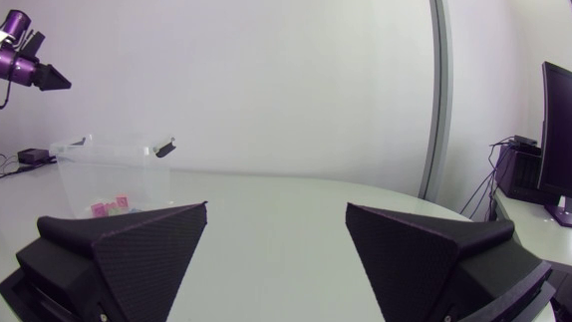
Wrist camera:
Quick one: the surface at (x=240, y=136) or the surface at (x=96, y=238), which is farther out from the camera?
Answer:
The surface at (x=240, y=136)
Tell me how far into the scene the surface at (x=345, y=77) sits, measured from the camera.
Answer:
76.6 centimetres
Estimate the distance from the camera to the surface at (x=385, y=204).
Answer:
61.0 centimetres
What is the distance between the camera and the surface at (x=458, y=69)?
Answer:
81.4 centimetres
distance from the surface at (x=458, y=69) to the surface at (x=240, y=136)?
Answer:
108.5 centimetres
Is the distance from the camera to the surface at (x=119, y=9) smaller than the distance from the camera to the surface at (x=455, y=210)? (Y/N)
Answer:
Y
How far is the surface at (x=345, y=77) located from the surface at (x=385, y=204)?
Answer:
46.5 centimetres
